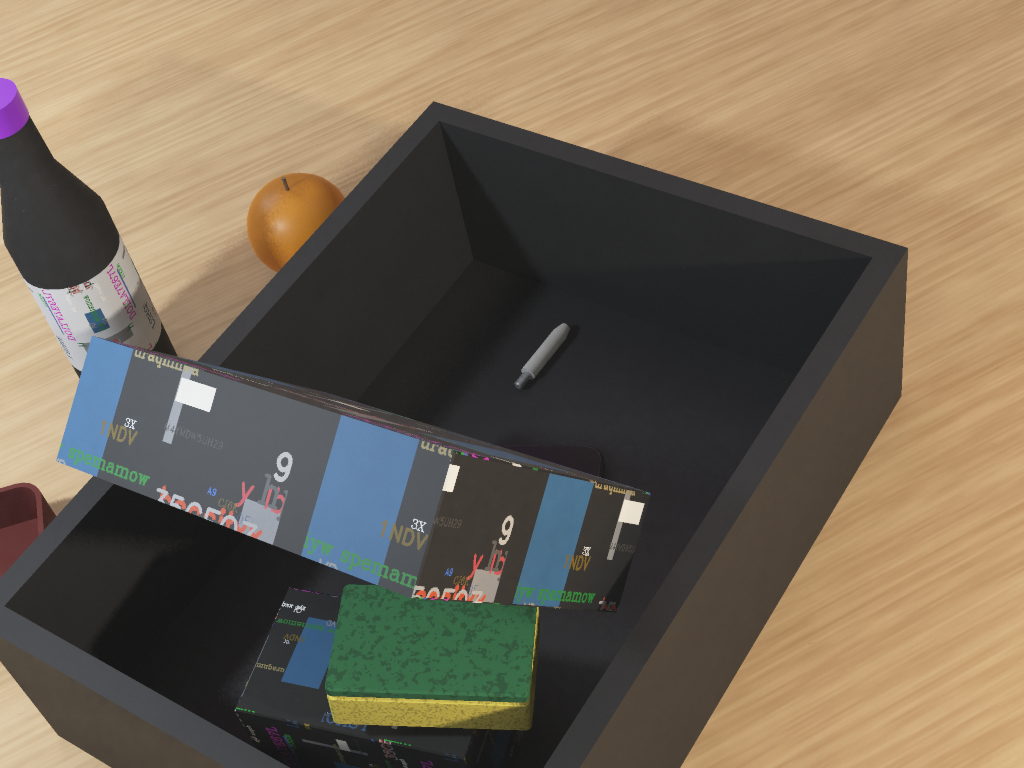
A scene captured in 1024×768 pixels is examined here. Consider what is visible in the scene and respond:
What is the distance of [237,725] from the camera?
838mm

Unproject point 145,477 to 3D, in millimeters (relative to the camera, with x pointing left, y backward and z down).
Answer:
(155, -680, 40)

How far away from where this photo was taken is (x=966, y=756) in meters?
0.769

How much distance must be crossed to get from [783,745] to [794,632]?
6.4 cm

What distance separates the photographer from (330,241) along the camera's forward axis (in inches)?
35.11

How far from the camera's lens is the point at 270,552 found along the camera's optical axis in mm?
907

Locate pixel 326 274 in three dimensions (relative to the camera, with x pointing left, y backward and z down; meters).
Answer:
(0.104, -0.899, -0.061)

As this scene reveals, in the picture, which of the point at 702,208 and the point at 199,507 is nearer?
the point at 199,507

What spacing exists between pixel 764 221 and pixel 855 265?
0.054 metres

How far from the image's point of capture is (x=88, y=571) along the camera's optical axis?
31.86 inches

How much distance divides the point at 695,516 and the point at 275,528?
12.12 inches

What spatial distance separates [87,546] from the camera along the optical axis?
2.632ft

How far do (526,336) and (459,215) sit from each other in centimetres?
8.8

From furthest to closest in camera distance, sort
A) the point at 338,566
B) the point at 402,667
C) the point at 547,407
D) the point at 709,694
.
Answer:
1. the point at 547,407
2. the point at 709,694
3. the point at 402,667
4. the point at 338,566

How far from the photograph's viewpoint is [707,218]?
2.861 ft

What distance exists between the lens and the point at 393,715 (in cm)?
71.9

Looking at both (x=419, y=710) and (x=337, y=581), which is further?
(x=337, y=581)
